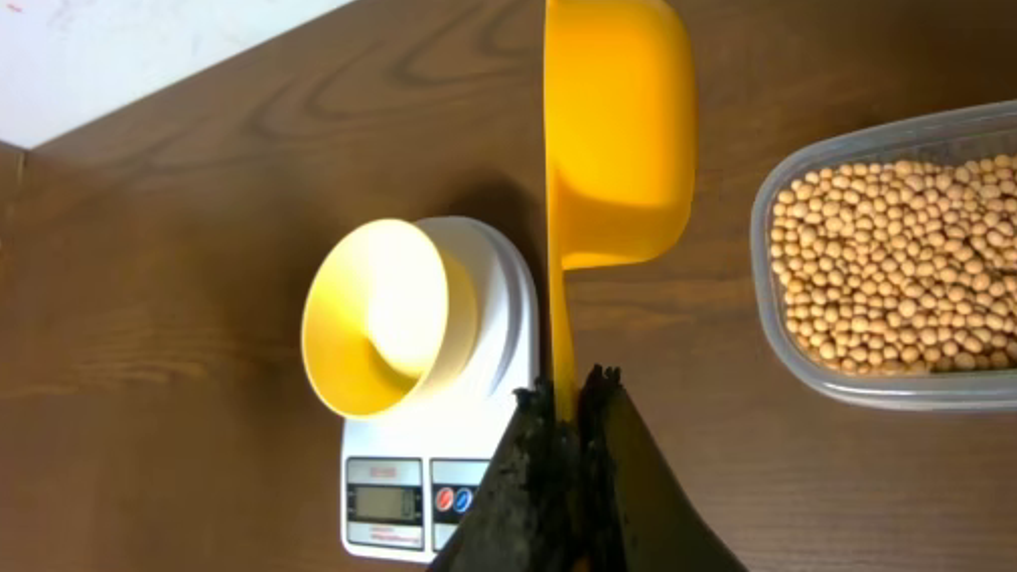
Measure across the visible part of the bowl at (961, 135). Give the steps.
Real size ≈ 12.2 cm
Edge pixels: (974, 107), (984, 407)
Apparent size = √((984 - 974)² + (407 - 107)²) = 300 px
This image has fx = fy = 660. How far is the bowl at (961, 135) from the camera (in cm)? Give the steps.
Distance = focal length · real size / apparent size = 660 · 12.2 / 300 = 26.8 cm
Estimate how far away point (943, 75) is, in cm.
35.2
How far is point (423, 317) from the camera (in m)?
0.424
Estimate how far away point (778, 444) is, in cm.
33.8
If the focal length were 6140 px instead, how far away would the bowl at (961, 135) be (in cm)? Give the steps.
Distance = focal length · real size / apparent size = 6140 · 12.2 / 300 = 249.7 cm
